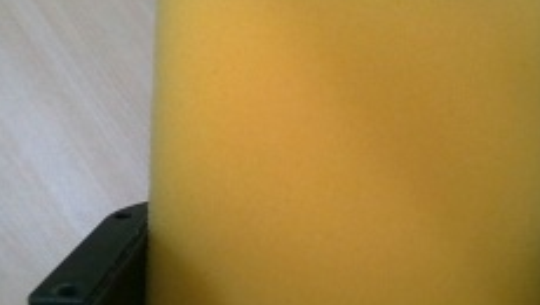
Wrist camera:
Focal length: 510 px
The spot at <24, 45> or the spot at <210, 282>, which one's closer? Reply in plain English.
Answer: The spot at <210, 282> is nearer the lens.
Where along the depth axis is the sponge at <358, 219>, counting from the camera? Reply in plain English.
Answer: Approximately 7.9 centimetres.
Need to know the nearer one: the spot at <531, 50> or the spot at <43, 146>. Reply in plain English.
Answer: The spot at <531, 50>, I think.
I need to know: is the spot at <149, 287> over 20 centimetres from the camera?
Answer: Nope.
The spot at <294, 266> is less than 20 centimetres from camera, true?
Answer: Yep.
